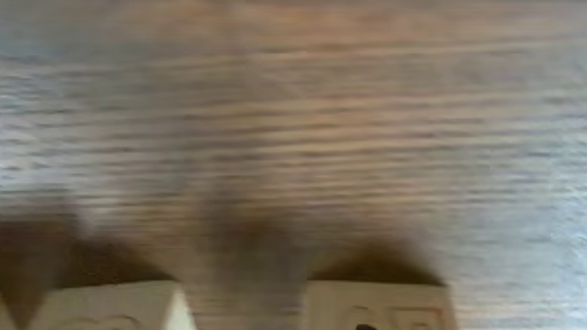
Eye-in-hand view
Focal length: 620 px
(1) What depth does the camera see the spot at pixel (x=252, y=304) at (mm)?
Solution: The camera is 132 mm from the spot at pixel (x=252, y=304).
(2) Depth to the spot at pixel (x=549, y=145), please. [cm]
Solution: Its depth is about 10.8 cm.
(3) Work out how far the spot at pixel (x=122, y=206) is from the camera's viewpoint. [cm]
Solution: That's 12.1 cm.
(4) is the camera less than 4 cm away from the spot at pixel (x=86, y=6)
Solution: no
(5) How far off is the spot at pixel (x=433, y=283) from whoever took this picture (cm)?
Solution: The depth is 12.6 cm.
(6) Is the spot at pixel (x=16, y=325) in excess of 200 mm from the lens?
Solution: no
